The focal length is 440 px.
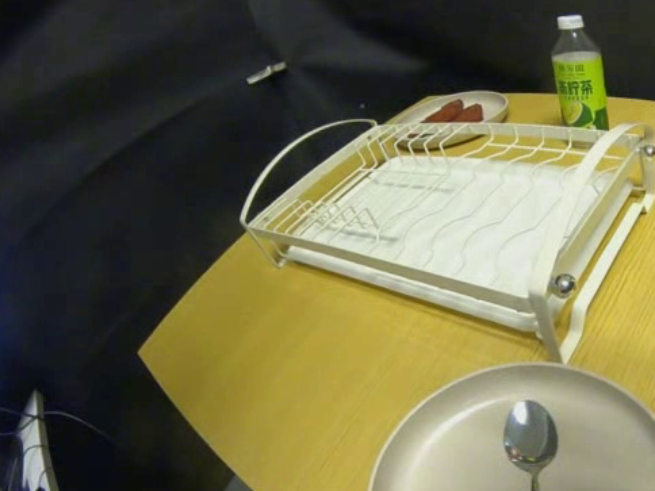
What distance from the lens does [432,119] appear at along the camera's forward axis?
0.741 meters

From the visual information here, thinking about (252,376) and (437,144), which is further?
(437,144)

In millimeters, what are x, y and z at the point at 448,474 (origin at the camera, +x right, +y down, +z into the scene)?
(67, 166, 242)

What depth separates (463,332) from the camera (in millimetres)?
348

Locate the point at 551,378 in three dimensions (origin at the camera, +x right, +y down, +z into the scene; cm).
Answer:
(13.7, 9.5, 23.8)

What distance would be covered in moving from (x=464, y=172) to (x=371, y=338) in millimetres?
281

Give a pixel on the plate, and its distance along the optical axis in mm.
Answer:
(609, 449), 193 mm

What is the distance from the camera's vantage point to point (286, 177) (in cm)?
114.9

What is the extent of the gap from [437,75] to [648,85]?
0.458 m

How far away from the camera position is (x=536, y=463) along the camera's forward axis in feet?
0.695

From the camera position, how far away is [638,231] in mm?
343

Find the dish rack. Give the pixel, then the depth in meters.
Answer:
[456,211], 0.479 meters

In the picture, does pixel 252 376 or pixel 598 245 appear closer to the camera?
pixel 598 245

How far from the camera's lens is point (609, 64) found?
617mm

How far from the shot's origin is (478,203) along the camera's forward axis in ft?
1.548

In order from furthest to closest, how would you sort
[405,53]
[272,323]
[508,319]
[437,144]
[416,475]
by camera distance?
[405,53] → [437,144] → [272,323] → [508,319] → [416,475]

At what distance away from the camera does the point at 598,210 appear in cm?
29.0

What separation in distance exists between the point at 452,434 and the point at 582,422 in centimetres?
8.8

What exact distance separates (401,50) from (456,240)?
719mm
